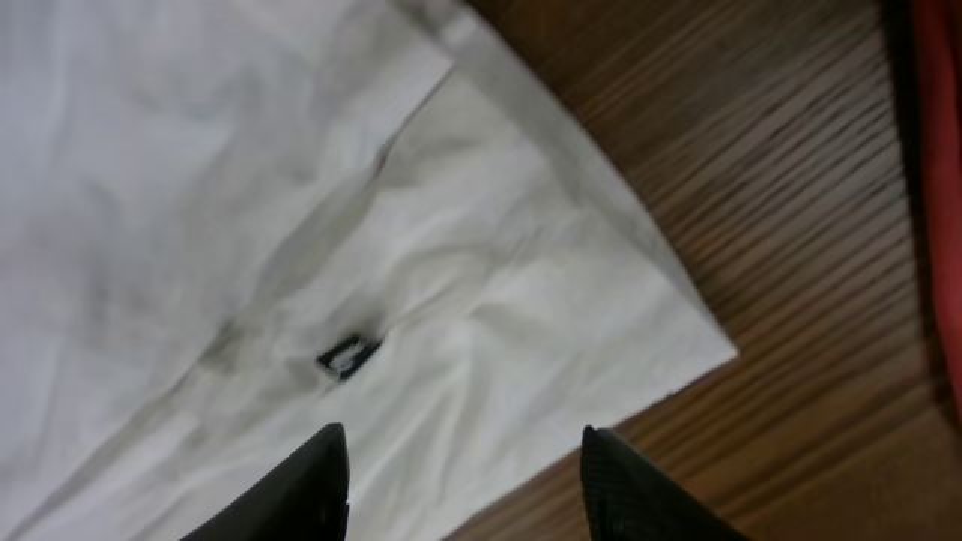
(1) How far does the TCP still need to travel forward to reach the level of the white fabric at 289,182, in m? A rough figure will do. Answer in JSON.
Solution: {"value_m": 0.07}
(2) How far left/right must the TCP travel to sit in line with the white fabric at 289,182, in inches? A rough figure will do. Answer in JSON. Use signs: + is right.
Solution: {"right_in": -2}
